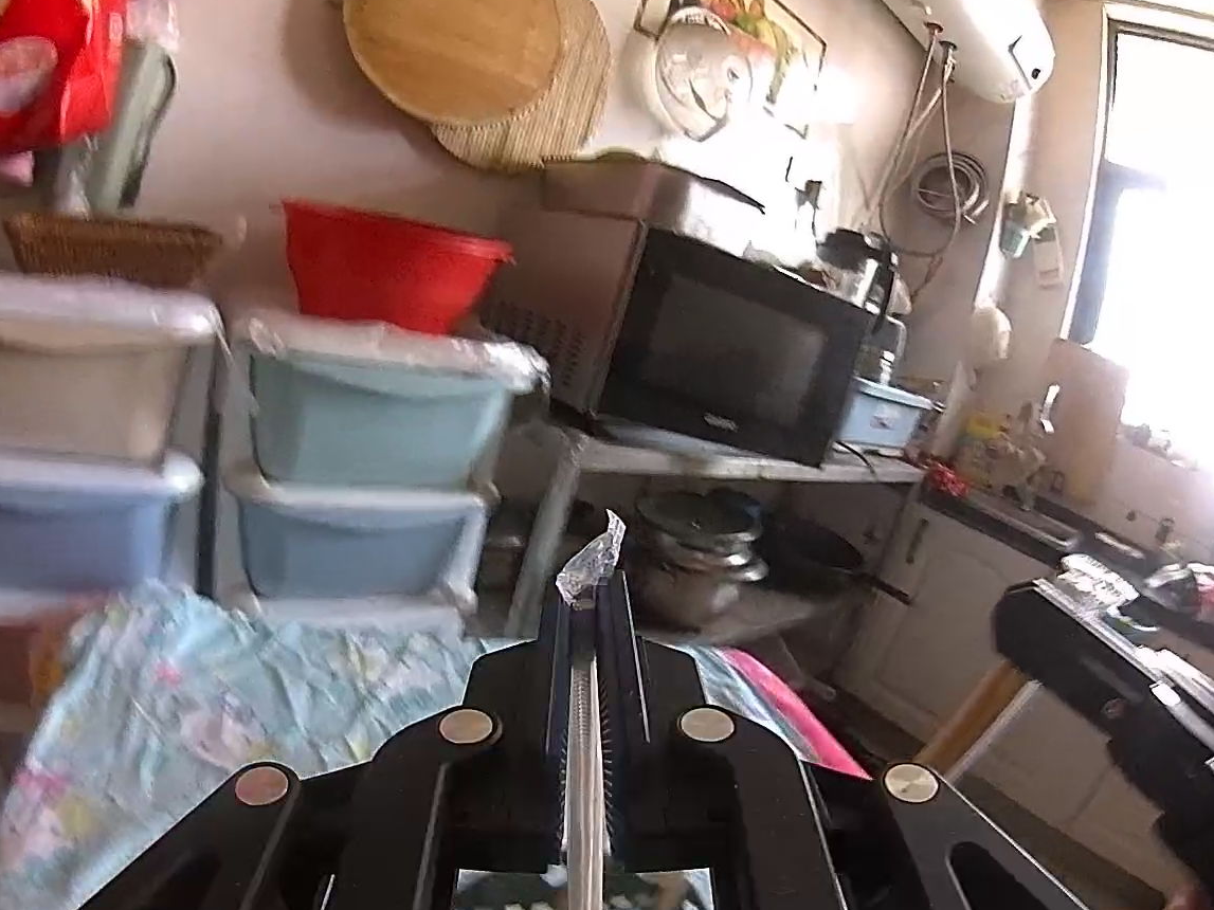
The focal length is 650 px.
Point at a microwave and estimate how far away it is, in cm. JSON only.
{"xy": [653, 328], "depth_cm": 81.7}
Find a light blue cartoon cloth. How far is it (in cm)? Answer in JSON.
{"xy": [177, 691], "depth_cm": 45.6}
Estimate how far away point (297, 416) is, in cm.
62.5
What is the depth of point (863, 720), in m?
1.572
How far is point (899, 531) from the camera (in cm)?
155.0
